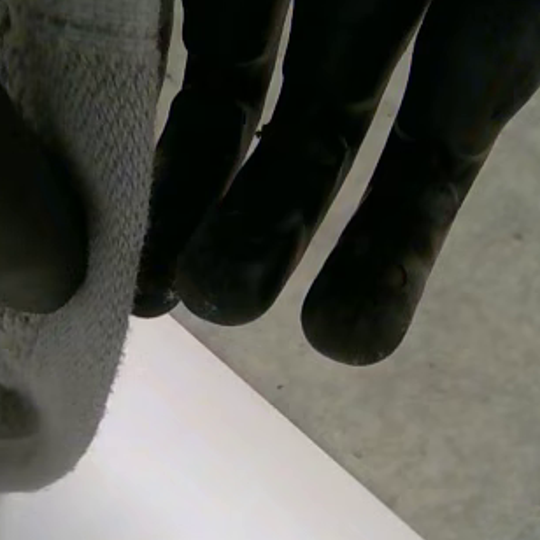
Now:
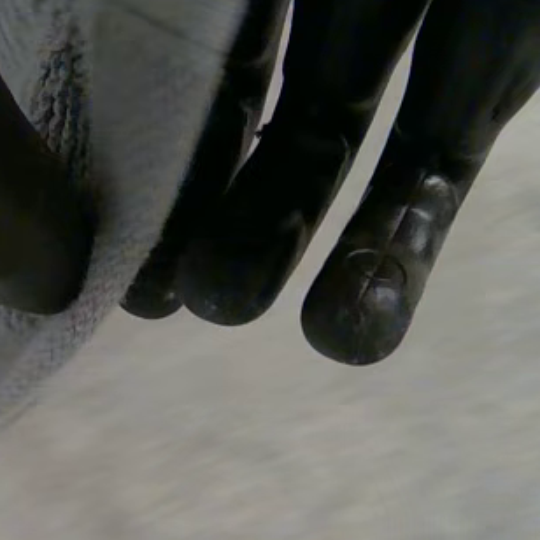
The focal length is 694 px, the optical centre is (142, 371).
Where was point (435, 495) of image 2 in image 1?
out of view
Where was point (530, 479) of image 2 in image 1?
out of view
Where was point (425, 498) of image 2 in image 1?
out of view
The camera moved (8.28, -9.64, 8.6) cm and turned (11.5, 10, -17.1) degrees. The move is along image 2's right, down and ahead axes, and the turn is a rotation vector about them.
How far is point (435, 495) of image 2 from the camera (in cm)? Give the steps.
In image 1: out of view, so can't triangulate
Depth: about 51.4 cm
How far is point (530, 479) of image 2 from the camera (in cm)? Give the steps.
In image 1: out of view, so can't triangulate
Depth: about 50.3 cm
